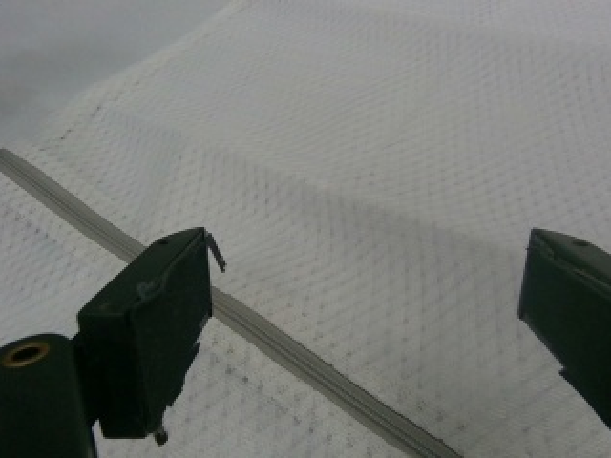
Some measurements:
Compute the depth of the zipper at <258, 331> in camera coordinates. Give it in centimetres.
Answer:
Approximately 17 centimetres.
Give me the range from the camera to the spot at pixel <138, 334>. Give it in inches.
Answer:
About 3 inches from the camera.
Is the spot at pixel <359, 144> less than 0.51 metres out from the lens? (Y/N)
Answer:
Y
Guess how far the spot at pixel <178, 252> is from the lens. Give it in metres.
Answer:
Its depth is about 0.09 metres.
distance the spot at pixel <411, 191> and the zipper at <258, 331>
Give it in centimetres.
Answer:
Around 10 centimetres, point to point.
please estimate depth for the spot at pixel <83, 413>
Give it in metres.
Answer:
Looks like 0.06 metres.
